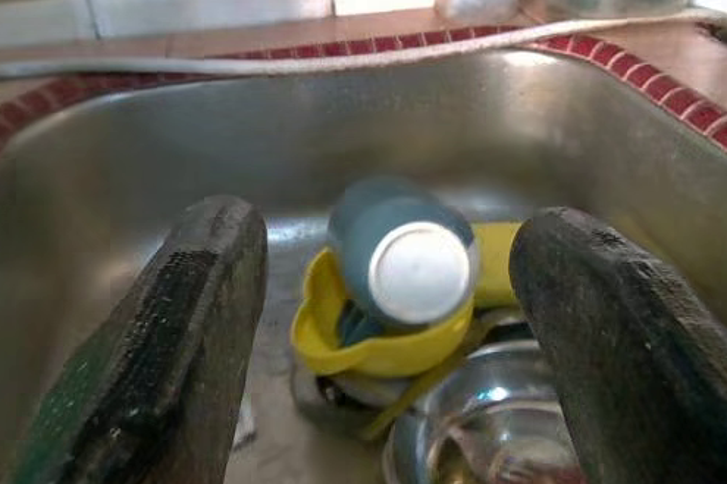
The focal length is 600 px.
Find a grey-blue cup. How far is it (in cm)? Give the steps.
Position in the image: (406, 251)
Endpoints: (341, 273), (468, 224)
Apparent size = sqrt((468 - 341)**2 + (273 - 224)**2) = 136 px
Actual size ~ 7.4 cm
Distance = focal length * actual size / apparent size = 600 * 7.4 / 136 = 32.6 cm
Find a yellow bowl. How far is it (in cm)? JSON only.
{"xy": [385, 357], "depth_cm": 33.0}
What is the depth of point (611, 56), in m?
0.391
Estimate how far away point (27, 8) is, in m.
0.432
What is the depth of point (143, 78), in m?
0.401
